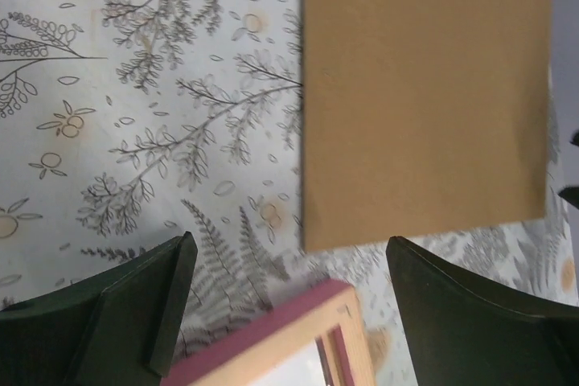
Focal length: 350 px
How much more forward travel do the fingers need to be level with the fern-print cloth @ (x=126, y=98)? ~0.04 meters
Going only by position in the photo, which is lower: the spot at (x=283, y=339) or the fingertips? The spot at (x=283, y=339)
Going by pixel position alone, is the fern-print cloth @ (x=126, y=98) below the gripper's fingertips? No
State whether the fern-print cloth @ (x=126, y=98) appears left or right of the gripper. Left
